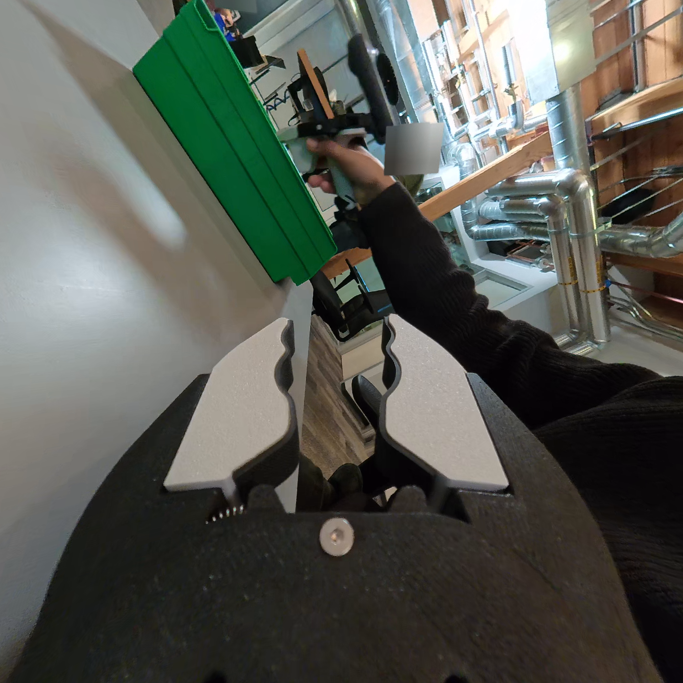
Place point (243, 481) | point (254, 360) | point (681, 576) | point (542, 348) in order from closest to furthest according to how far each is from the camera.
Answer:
1. point (243, 481)
2. point (254, 360)
3. point (681, 576)
4. point (542, 348)

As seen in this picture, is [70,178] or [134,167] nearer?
[70,178]

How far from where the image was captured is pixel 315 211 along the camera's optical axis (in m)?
0.359

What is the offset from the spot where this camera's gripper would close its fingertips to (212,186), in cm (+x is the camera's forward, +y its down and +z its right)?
(20.8, -18.0, -15.7)

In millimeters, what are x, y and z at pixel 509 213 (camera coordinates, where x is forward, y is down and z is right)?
(2928, -1311, 1721)

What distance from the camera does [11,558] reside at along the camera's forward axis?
7.3cm

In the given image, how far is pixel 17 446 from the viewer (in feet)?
0.275

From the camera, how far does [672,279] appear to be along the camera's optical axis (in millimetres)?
2567

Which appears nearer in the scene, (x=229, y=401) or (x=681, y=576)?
(x=229, y=401)

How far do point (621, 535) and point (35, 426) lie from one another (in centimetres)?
34.3

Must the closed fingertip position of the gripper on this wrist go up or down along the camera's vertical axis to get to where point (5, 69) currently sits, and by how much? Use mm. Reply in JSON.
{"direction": "up", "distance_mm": 131}

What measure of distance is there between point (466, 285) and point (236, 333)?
1.261 ft

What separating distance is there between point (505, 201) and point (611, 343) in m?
1.748

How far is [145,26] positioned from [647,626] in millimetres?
864

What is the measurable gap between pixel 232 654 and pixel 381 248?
465 mm

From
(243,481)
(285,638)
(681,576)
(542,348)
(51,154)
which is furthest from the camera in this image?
(542,348)

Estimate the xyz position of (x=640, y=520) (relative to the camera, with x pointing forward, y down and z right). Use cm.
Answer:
(21.6, 13.5, 22.6)

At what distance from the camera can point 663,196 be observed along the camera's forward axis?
2454mm

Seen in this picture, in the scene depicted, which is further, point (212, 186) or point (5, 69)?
point (212, 186)

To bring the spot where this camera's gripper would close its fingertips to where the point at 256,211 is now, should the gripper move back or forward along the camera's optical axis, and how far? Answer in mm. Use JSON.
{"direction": "forward", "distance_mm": 219}

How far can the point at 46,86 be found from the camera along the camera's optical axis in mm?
171

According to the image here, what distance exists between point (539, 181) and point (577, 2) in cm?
98.9

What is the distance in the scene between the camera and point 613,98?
2404mm

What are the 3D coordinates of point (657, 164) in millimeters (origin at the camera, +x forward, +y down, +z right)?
(2414, -1494, 2665)

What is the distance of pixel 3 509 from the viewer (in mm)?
75

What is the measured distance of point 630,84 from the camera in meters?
2.320

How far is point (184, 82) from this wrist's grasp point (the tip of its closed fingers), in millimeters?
352
